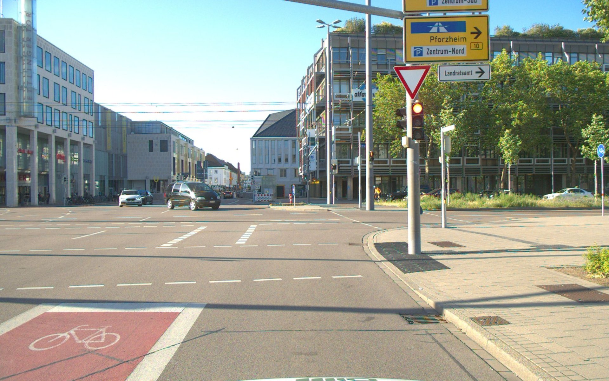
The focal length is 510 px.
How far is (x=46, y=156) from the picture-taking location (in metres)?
68.6

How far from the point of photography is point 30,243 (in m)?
13.9

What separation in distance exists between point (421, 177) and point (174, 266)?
64.8 meters

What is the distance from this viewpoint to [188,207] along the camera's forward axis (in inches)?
1240

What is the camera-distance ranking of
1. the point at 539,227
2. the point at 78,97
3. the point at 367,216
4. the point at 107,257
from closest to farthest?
1. the point at 107,257
2. the point at 539,227
3. the point at 367,216
4. the point at 78,97

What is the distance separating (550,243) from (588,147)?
75.7ft

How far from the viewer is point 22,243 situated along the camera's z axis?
13790 mm

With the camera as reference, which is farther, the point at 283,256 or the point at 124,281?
the point at 283,256

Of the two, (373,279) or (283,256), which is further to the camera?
(283,256)

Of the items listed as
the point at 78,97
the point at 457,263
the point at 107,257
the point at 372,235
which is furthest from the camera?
the point at 78,97

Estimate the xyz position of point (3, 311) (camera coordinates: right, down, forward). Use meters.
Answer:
(-3.73, 1.43, 6.23)

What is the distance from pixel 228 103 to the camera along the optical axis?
34066 millimetres

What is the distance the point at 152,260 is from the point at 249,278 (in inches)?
120

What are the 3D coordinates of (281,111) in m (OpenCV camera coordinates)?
(-2.09, -5.30, 37.78)

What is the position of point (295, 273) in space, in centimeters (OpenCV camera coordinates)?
(-25, 147, 917)

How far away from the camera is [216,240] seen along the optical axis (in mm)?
14624

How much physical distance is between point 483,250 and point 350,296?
558 centimetres

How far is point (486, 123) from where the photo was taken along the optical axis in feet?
195

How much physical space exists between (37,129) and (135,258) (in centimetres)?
6400

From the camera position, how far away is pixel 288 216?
25.5 metres

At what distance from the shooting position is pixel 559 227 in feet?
57.2

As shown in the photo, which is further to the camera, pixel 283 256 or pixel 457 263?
pixel 283 256

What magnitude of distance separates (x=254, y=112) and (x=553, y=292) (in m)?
31.9
